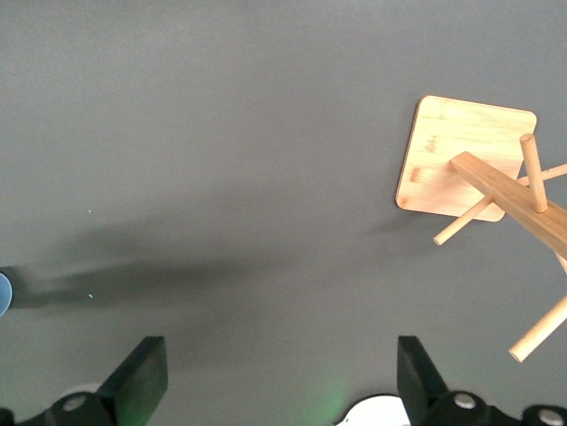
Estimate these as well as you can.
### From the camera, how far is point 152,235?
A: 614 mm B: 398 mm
A: 614 mm

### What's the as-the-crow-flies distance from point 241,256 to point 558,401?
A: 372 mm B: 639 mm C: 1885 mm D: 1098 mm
B: 639 mm

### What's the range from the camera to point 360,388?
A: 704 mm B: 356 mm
A: 704 mm

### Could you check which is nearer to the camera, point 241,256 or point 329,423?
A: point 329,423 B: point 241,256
B: point 241,256

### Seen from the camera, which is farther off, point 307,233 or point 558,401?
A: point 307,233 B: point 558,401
B: point 558,401

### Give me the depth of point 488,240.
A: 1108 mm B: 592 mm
B: 592 mm

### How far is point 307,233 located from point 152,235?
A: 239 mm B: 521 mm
A: 239 mm

